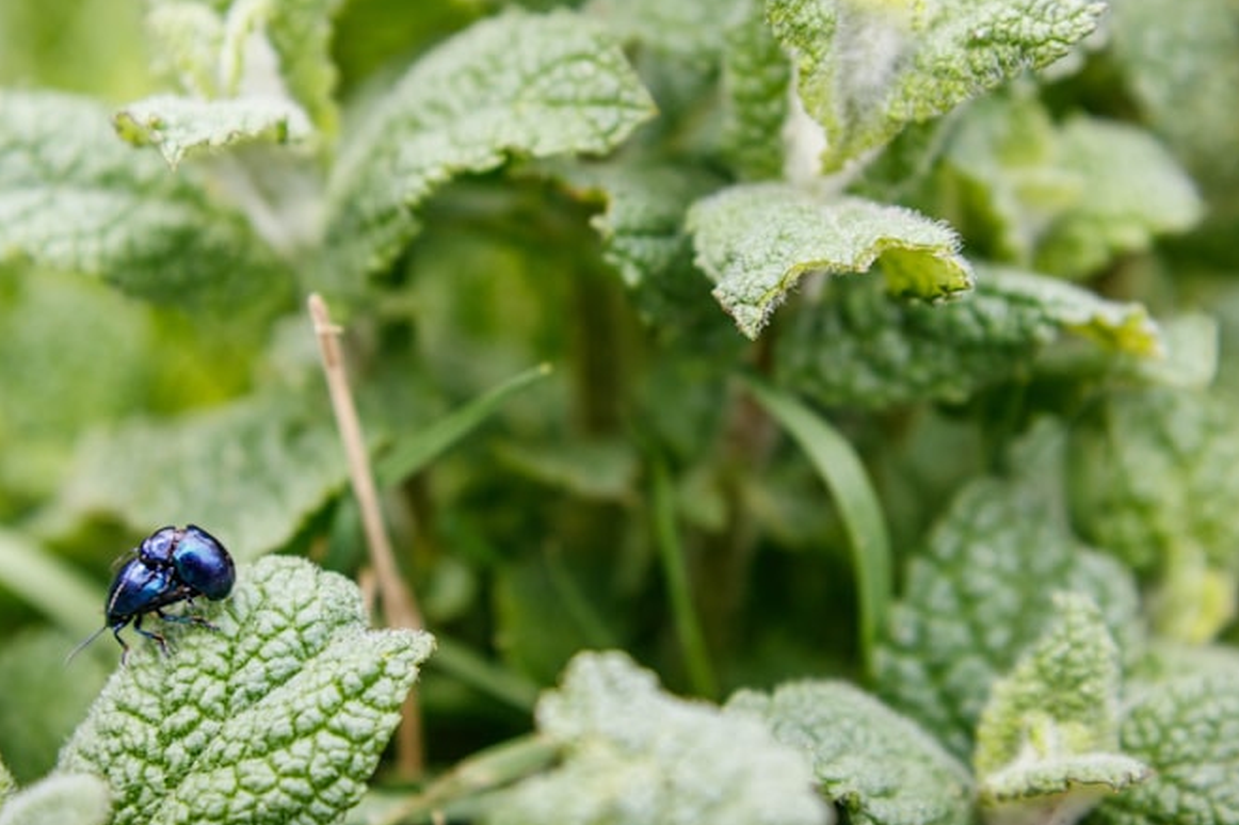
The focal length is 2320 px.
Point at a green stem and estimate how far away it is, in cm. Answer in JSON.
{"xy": [680, 586], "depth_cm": 15.9}
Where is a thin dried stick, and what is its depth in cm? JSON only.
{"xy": [371, 524], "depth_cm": 15.3}
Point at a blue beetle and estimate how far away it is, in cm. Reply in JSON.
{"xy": [164, 582], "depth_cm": 13.7}
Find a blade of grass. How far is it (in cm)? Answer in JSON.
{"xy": [844, 496], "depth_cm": 15.5}
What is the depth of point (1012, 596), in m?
0.153
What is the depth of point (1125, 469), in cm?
16.2
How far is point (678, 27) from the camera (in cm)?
15.5
